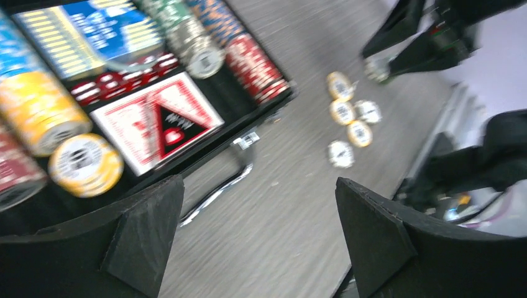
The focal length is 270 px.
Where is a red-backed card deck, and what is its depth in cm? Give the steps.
Location: (163, 118)
Opposite edges: (114, 145), (203, 94)
Size in pixels = sqrt((203 - 114)**2 + (145 - 94)**2) = 103 px
Actual size ~ 9.3 cm
Depth = focal length * actual size / size in pixels = 270 * 9.3 / 103 = 24.4 cm
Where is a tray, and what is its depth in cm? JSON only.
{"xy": [51, 208], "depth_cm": 19.3}
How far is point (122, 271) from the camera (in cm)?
8.5
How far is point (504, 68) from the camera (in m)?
0.545
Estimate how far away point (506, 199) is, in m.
0.500
